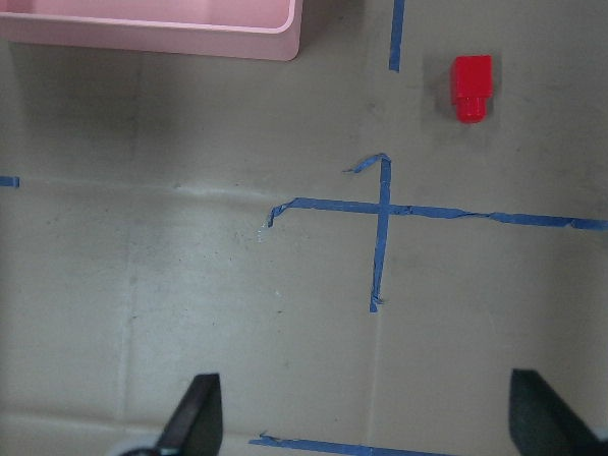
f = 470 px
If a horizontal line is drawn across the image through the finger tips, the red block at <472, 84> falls above it.
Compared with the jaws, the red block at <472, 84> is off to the right.
